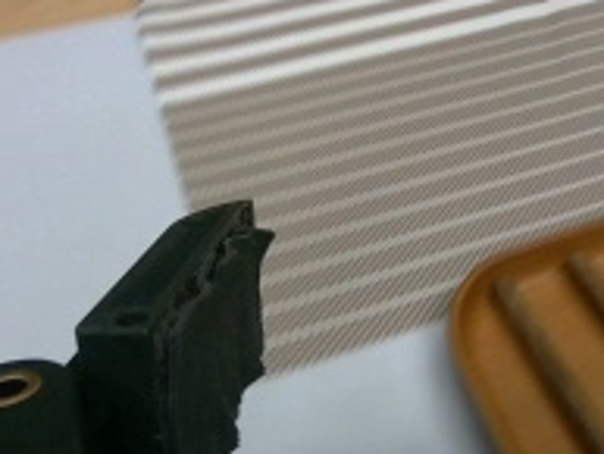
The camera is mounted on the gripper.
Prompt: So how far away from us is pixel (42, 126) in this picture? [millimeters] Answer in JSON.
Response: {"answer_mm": 307}

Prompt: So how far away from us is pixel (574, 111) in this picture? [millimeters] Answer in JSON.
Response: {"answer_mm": 276}

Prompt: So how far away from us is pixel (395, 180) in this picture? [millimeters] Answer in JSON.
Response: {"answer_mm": 260}

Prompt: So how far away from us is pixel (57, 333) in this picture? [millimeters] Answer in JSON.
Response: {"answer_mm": 230}

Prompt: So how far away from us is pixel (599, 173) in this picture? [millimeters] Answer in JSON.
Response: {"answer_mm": 250}

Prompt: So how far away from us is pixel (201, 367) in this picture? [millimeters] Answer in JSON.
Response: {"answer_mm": 82}

